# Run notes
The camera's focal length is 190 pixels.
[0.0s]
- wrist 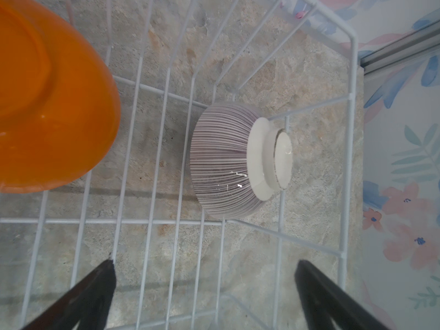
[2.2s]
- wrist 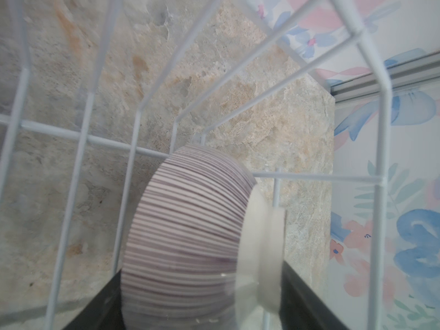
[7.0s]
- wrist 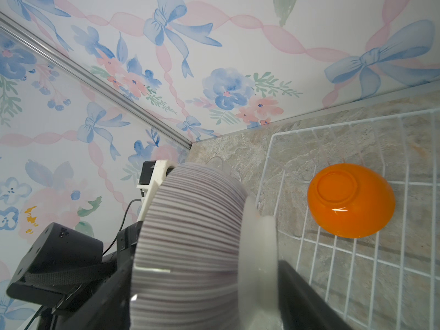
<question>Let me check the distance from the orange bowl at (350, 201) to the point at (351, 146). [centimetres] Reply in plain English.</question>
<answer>I get 15.3 cm.</answer>
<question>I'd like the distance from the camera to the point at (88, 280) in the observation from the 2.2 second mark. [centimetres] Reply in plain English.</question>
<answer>It's 10.9 cm away.</answer>
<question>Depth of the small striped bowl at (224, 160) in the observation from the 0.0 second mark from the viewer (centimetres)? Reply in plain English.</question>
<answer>Around 14.3 cm.</answer>
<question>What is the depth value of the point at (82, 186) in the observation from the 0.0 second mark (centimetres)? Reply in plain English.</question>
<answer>It's 15.4 cm away.</answer>
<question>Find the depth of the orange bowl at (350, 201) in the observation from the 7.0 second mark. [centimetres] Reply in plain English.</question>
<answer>27.8 cm.</answer>
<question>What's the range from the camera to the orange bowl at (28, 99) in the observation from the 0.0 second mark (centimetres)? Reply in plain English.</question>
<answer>About 8.1 cm.</answer>
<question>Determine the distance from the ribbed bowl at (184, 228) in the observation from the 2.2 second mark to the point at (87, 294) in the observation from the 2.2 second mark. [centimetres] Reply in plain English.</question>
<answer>The distance is about 9.8 cm.</answer>
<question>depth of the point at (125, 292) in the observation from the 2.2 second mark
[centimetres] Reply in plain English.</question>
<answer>Estimated at 6.1 cm.</answer>
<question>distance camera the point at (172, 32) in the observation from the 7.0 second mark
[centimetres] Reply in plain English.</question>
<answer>Roughly 41.1 cm from the viewpoint.</answer>
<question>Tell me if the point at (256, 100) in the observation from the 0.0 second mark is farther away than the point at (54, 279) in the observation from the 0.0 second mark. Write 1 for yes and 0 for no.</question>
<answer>1</answer>
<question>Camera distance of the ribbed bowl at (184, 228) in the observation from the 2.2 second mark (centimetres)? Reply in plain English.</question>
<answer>That's 6.7 cm.</answer>
